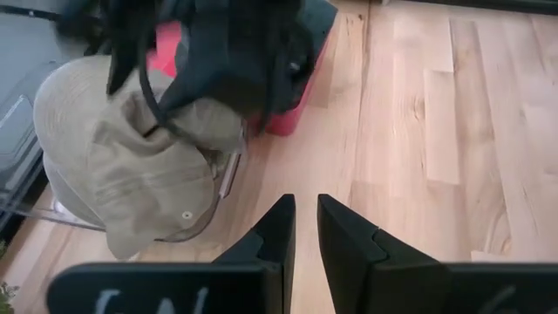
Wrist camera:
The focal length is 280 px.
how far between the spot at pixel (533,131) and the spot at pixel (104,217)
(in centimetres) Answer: About 53.2 centimetres.
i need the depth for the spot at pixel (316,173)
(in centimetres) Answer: About 36.7 centimetres.
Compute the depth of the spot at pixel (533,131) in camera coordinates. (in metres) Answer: About 0.390 metres.
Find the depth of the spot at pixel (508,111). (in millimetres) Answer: About 406 millimetres.
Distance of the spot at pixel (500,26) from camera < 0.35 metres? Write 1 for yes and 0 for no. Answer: 0
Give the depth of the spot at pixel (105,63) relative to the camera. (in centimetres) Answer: About 25.8 centimetres.
